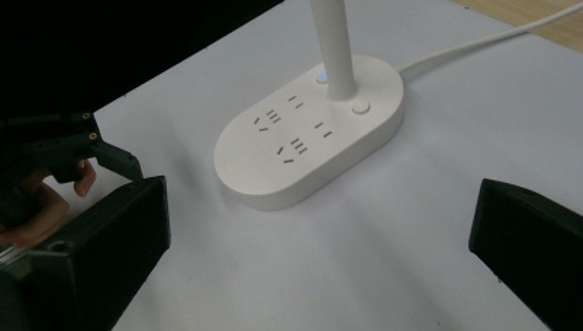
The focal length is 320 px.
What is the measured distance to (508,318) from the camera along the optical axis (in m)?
0.186

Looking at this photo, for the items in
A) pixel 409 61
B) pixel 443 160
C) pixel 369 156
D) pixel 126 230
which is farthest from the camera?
pixel 409 61

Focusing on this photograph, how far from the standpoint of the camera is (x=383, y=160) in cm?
26.6

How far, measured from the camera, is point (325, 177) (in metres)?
0.259

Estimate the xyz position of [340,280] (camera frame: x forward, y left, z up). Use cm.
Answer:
(22.2, -3.4, -8.1)

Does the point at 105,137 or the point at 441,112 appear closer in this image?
the point at 441,112

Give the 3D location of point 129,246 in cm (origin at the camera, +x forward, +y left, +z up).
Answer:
(7.3, 3.8, -1.9)

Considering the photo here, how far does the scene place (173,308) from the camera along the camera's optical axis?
0.796 ft

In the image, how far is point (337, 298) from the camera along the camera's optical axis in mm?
217

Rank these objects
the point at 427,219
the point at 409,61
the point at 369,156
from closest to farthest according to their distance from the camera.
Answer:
the point at 427,219 → the point at 369,156 → the point at 409,61

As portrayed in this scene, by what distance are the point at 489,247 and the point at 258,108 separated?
0.238 m

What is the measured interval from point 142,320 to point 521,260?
25.9 centimetres

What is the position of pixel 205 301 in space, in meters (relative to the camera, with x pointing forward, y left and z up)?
(0.240, 0.066, -0.103)

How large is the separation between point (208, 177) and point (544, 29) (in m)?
0.350

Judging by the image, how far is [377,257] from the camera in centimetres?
22.4

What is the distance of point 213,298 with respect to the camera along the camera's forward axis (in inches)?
9.42

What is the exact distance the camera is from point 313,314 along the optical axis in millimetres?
215

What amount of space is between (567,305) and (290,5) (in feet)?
1.498

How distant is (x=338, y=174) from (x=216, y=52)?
0.265m

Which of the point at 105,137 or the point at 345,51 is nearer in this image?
the point at 345,51

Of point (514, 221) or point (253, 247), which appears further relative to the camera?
point (253, 247)

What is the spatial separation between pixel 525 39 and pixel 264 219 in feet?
0.969

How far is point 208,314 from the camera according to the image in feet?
0.766
